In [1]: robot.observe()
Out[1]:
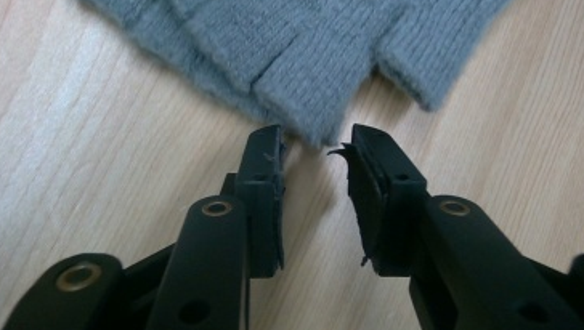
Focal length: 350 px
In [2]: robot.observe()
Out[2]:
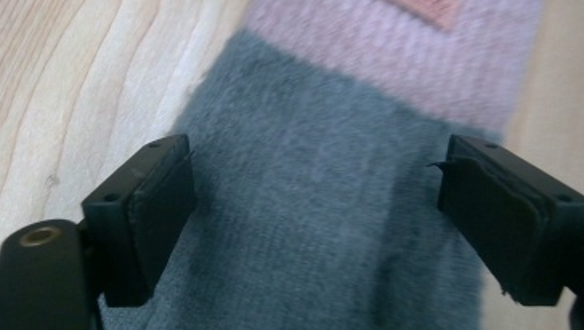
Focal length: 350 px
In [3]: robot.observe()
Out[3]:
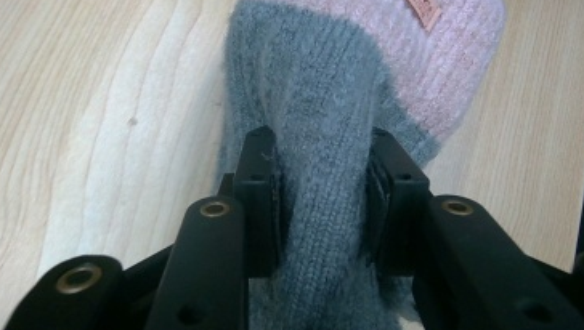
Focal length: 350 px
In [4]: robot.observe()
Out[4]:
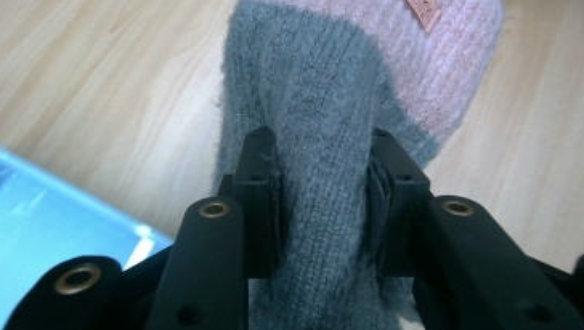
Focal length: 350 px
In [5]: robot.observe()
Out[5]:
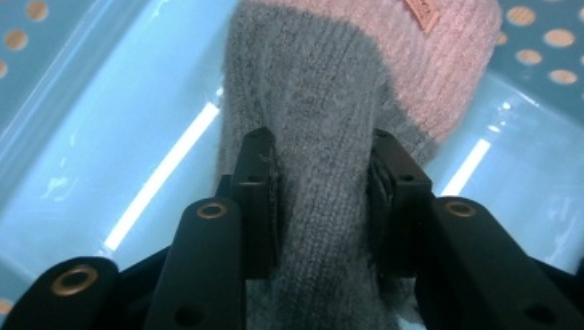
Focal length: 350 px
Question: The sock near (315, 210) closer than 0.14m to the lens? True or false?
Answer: true

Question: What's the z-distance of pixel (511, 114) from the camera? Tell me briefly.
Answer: 0.159m, roughly.

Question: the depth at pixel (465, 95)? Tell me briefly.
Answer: Approximately 0.113m.

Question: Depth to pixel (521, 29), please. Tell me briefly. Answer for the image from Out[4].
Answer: Estimated at 0.284m.

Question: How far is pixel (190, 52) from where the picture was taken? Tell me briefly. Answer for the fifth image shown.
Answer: Around 0.164m.

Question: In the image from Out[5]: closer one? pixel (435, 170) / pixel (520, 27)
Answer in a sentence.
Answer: The nearer one is pixel (520, 27).

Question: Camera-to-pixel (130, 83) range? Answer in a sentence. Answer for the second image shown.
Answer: The camera is 0.126m from pixel (130, 83).

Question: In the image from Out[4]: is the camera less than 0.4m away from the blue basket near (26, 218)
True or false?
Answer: true

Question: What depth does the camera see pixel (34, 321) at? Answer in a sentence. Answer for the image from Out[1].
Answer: The camera is 0.050m from pixel (34, 321).

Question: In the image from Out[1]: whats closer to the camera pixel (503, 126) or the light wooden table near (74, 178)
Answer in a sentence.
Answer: Pretty sure it's the light wooden table near (74, 178).

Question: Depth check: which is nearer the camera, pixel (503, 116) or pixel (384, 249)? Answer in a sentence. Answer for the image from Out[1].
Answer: Pixel (384, 249) is in front.

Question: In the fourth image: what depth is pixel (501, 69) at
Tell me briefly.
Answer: About 0.275m from the camera.

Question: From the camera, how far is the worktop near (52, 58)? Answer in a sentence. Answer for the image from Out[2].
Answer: It's 0.126m away.

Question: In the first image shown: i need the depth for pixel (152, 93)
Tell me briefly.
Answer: Looks like 0.107m.

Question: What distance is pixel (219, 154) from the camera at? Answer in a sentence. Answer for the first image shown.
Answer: I'd estimate 0.111m.

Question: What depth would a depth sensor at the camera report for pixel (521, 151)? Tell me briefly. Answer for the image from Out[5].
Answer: 0.157m.

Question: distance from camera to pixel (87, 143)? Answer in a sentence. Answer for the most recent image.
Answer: It's about 0.163m away.

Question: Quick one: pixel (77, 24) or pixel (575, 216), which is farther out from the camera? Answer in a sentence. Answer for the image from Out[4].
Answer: It's pixel (77, 24).

